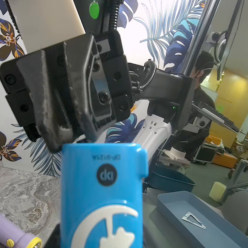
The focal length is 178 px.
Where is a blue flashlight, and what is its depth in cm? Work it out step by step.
Pixel: (101, 231)
Edge pixels: (61, 222), (143, 223)
Span in the image = √((143 - 61)² + (223 - 222)²) = 82 px
Actual span ≈ 3.0 cm
Depth = focal length × actual span / span in the image = 178 × 3.0 / 82 = 6.5 cm
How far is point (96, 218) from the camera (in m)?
0.062
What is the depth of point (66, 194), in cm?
6.6
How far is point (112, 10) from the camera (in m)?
0.167
